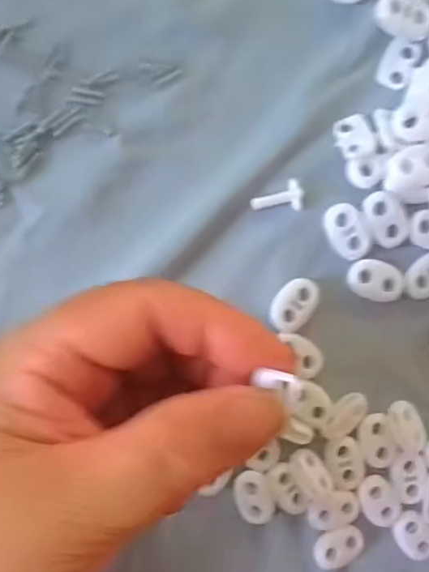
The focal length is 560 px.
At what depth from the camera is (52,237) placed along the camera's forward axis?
21.6 centimetres

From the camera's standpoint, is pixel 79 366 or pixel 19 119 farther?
pixel 19 119

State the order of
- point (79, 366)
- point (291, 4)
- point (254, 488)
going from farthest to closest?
point (291, 4), point (254, 488), point (79, 366)

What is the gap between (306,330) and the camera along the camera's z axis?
0.722 ft

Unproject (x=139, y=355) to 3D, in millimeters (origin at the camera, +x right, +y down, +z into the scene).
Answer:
(-19, 17, 137)

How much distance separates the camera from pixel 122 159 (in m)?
0.218

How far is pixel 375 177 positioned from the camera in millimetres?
225

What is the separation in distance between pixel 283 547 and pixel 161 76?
0.190 m

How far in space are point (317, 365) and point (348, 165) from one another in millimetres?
78

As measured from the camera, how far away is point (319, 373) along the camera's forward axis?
0.718ft

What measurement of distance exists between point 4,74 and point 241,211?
0.321ft

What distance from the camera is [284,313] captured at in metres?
0.217

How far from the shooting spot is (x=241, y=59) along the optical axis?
0.745 ft

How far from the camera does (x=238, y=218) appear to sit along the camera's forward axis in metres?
0.221

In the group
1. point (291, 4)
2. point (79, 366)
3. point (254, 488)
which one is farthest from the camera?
point (291, 4)

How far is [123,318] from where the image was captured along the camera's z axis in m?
0.133

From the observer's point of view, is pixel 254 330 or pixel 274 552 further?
pixel 274 552

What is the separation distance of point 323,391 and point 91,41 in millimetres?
157

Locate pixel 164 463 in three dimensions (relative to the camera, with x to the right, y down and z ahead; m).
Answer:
(-0.011, 0.040, 0.122)

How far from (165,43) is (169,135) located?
33 mm

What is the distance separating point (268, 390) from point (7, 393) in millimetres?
62

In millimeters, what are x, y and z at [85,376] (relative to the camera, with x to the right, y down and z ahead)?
(-31, 22, 133)
